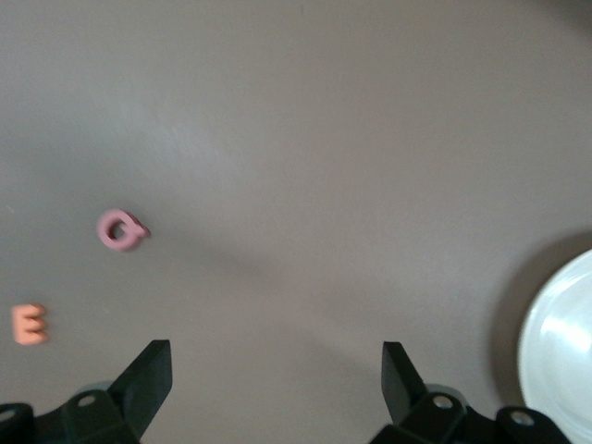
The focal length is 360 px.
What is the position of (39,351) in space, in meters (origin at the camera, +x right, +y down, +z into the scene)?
(-0.228, 0.111, 0.312)

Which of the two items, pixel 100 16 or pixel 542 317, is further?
pixel 100 16

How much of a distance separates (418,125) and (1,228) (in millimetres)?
375

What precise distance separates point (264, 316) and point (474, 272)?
0.183 m

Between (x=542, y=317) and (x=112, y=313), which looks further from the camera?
(x=112, y=313)

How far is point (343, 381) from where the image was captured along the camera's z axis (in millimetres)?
305

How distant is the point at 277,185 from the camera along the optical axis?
308mm

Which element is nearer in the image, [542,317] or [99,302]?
[542,317]

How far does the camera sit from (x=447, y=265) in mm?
304

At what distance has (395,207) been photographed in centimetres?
30.5

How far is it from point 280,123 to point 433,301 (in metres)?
0.200

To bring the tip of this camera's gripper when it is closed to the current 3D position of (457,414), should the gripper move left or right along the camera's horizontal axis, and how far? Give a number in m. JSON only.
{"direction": "right", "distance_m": 0.054}

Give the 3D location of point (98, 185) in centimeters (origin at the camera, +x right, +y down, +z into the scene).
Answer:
(-17.6, -3.5, 31.2)

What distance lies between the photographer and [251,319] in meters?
0.308

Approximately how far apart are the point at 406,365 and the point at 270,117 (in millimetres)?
240

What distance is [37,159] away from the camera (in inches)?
12.36

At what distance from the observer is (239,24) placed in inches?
12.21

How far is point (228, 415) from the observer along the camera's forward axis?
0.308 meters

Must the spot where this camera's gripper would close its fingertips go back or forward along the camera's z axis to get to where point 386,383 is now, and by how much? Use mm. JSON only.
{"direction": "back", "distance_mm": 23}

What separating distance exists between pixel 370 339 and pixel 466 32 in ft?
0.903

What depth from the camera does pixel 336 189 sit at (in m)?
0.307

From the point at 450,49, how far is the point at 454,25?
0.069 feet

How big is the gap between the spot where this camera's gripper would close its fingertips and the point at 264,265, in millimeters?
148

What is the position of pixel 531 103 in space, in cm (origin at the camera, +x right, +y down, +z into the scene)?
(19.8, -10.5, 30.3)

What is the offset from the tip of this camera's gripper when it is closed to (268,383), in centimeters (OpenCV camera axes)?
(-1.6, 7.3, 14.3)
